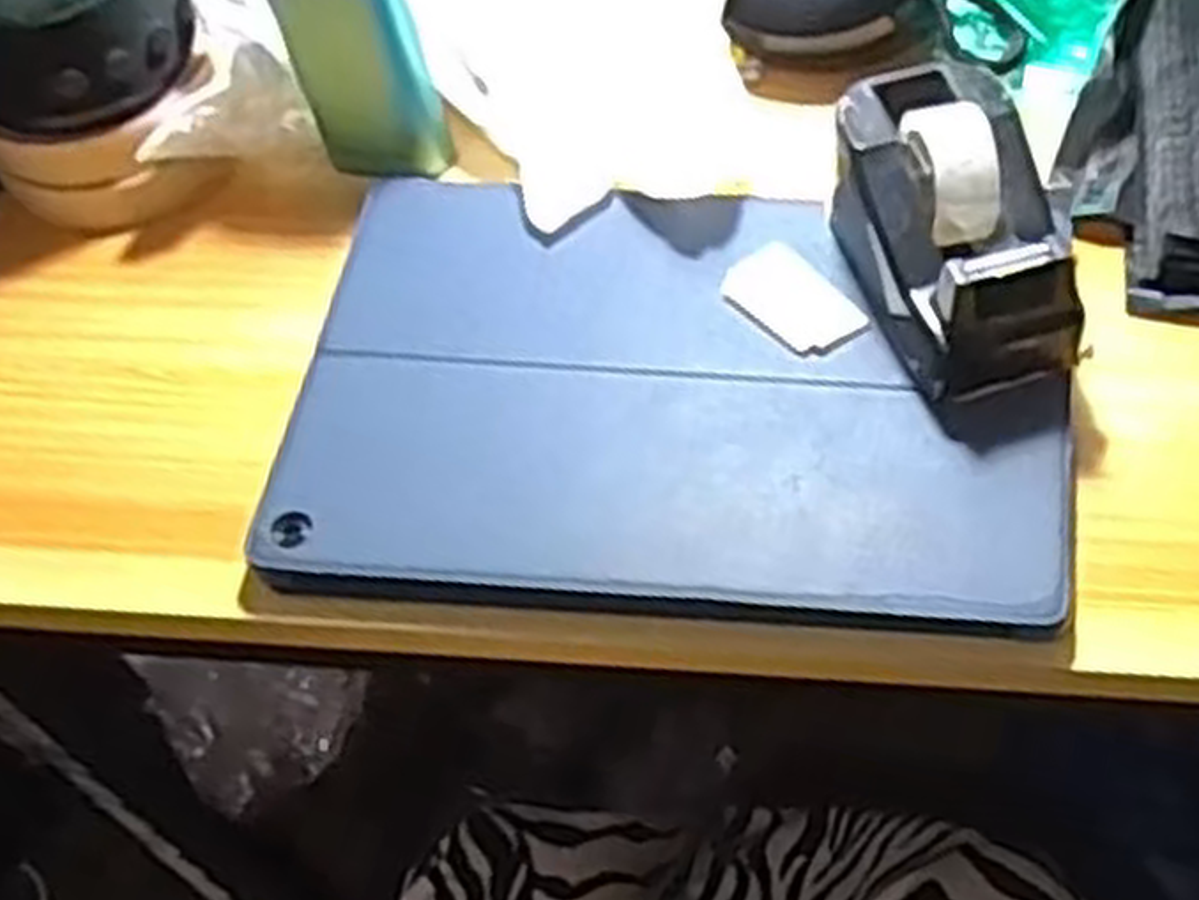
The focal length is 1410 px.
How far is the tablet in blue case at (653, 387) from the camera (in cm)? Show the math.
Endpoints: (299, 387), (1071, 433)
Actual span ≈ 24.2 cm
Span in pixels = sqrt((1071 - 299)^2 + (433 - 387)^2) = 773 px
Depth = focal length * actual span / span in pixels = 1410 * 24.2 / 773 = 44.1 cm
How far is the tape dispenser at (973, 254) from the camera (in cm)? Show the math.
Endpoints: (884, 71), (1022, 384)
Actual span ≈ 10.5 cm
Span in pixels = sqrt((1022 - 884)^2 + (384 - 71)^2) = 342 px
Depth = focal length * actual span / span in pixels = 1410 * 10.5 / 342 = 43.3 cm
